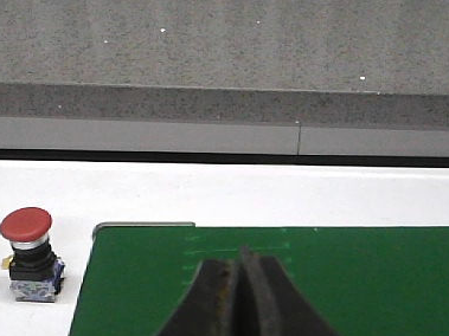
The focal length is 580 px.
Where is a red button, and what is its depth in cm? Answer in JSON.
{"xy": [25, 225], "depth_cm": 45.0}
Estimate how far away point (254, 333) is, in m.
0.099
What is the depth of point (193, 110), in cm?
61.3
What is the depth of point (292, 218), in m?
0.578
